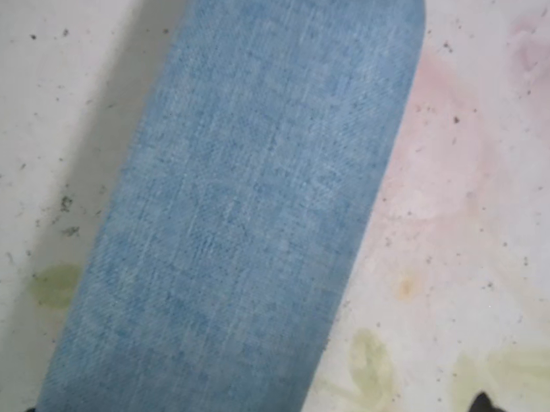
Given the point at (128, 163) and the point at (366, 382), return the one farther from the camera.
Answer: The point at (366, 382).
Of the point at (82, 70) and the point at (209, 397), which has the smaller depth?
Answer: The point at (209, 397).
Work out how far the blue eyeglass case at (236, 226) is from the point at (128, 163). Give it in m. Round it.
Answer: Around 0.03 m.
Of the point at (10, 336) and the point at (93, 372), which has the smaller depth?
Answer: The point at (93, 372).
Given the point at (334, 347) and the blue eyeglass case at (236, 226), return the one farther from the camera.
Answer: The point at (334, 347).
